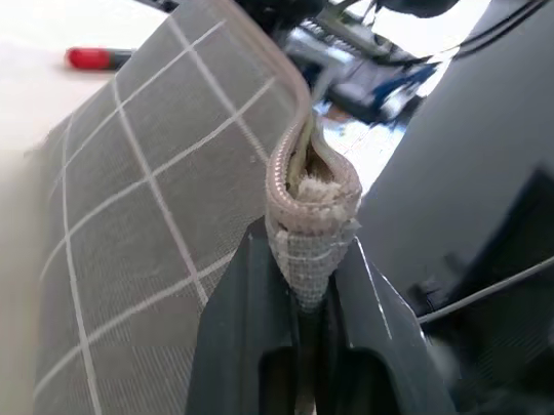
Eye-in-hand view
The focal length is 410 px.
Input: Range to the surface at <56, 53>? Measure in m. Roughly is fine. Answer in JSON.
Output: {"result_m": 0.40}
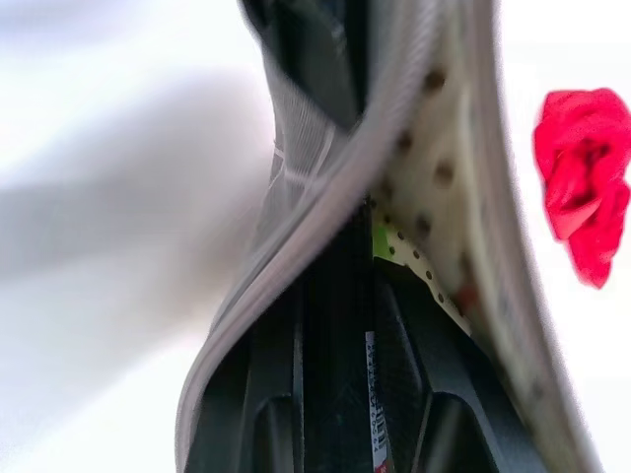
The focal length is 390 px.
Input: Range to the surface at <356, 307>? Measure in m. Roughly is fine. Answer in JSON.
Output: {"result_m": 0.08}
